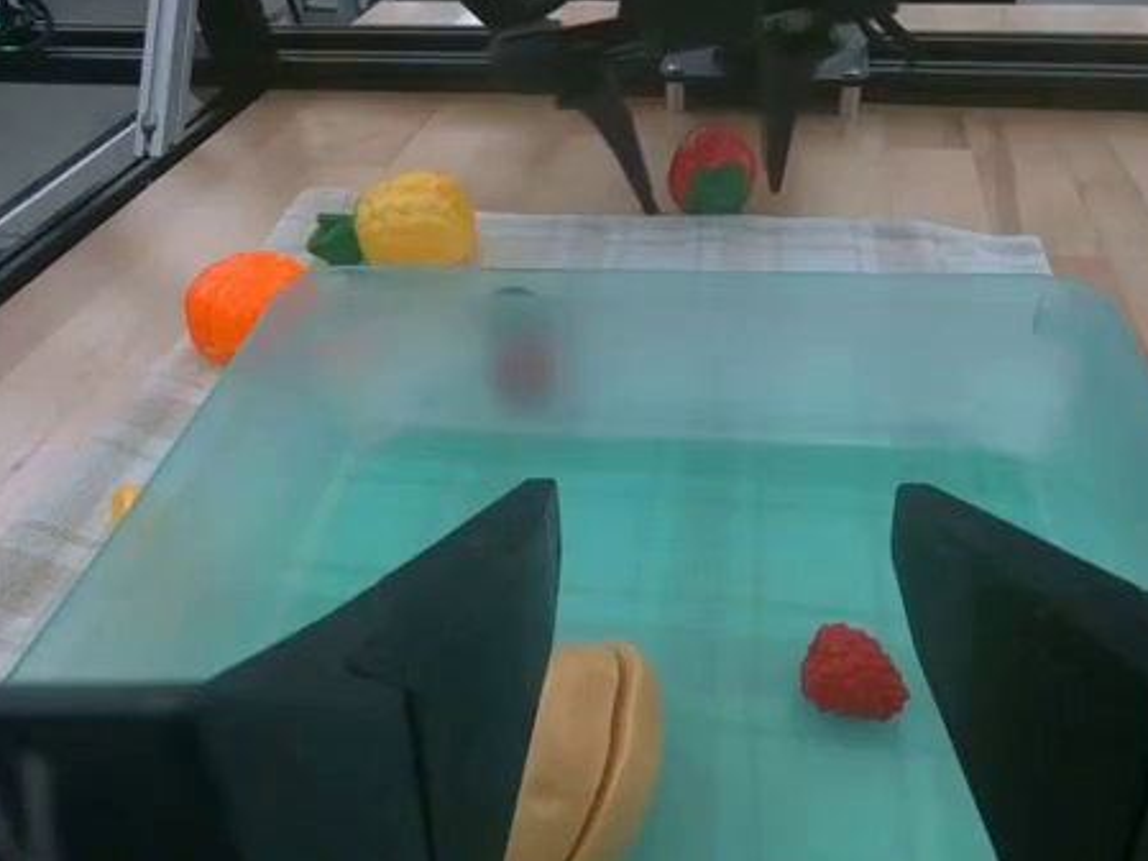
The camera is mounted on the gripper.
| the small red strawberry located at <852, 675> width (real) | 1.1 inches |
